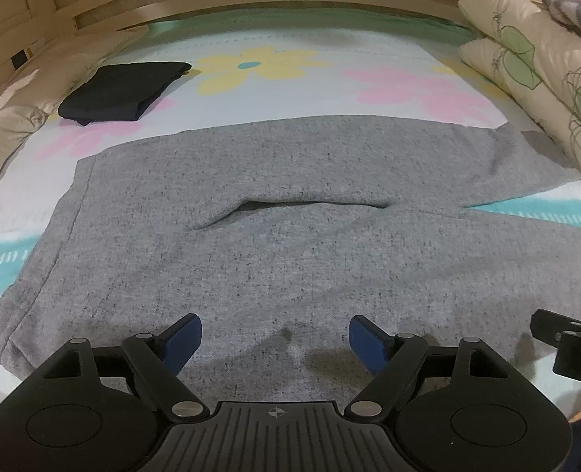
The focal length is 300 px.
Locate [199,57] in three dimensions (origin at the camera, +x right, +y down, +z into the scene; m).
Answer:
(-0.207, -0.425, 0.601)

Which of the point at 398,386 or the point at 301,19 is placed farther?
the point at 301,19

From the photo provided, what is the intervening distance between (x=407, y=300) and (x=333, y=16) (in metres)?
0.968

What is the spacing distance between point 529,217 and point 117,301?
0.408 metres

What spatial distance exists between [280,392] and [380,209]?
0.559 ft

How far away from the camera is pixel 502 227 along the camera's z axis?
0.810 ft

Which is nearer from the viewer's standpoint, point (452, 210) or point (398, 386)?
point (398, 386)

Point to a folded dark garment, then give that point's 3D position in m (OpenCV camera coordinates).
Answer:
(121, 91), at (-0.313, -0.279, 0.459)

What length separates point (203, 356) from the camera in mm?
177

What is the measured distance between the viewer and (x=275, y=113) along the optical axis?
16.25 inches

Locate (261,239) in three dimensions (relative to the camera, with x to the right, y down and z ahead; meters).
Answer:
(-0.023, 0.002, 0.237)

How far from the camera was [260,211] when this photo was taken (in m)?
0.256

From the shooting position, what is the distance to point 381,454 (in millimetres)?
46

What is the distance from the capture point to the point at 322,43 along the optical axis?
2.039 feet

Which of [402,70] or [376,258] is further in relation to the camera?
[402,70]

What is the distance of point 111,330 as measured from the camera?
0.182 m

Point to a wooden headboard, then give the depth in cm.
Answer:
(238,0), 81.1 cm

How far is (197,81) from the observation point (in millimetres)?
508

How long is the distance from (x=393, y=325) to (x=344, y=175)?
6.03 inches
